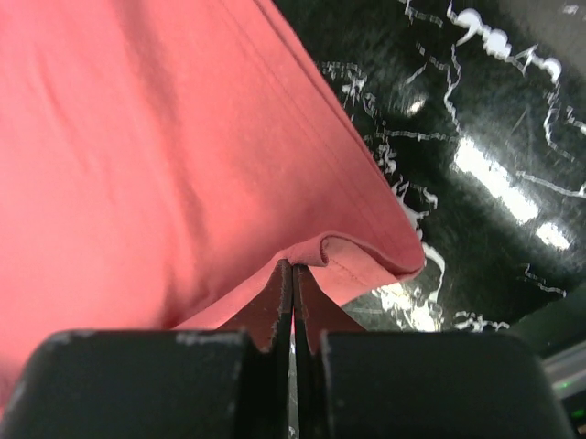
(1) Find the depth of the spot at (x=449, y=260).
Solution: It's 20.2 cm away.
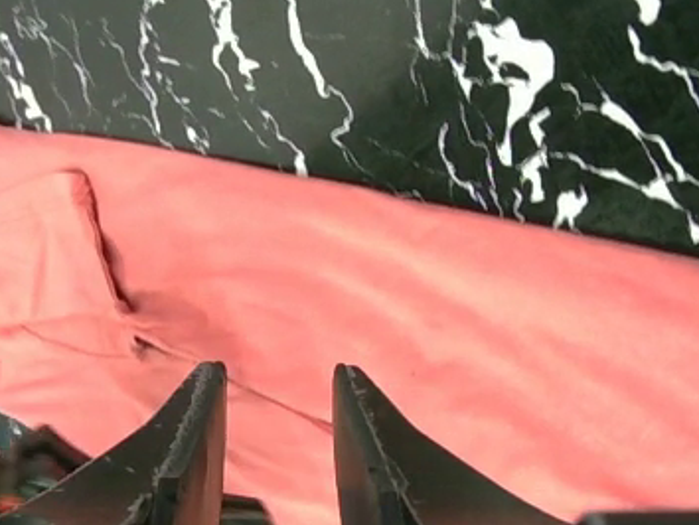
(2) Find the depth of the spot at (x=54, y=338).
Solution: It's 54.9 cm away.
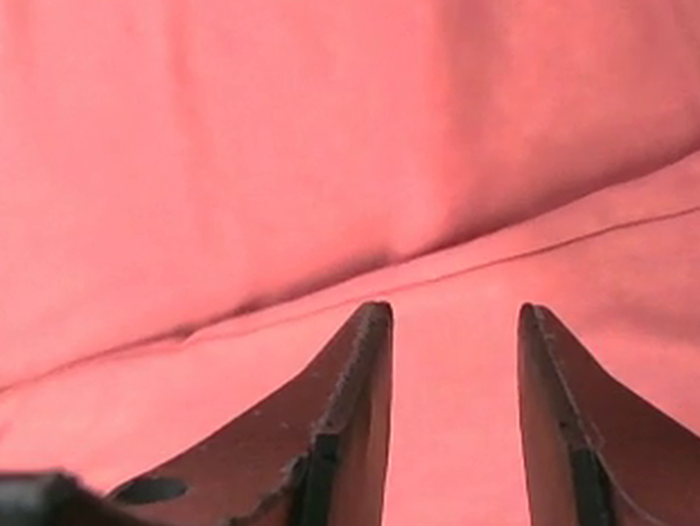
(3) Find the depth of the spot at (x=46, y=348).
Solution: It's 35.0 cm away.
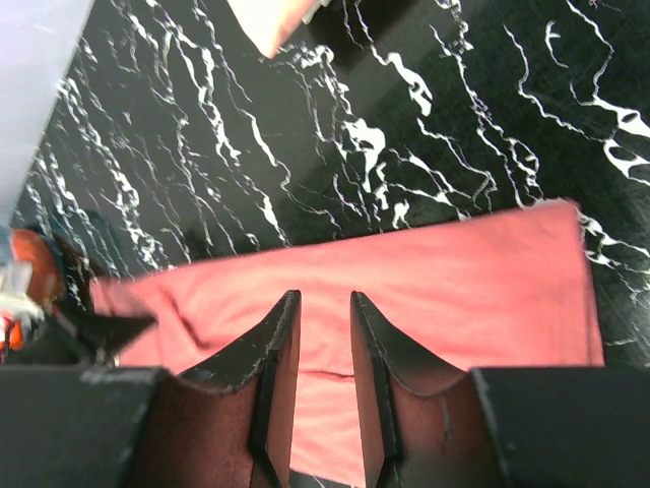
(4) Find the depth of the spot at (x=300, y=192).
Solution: It's 36.1 cm away.
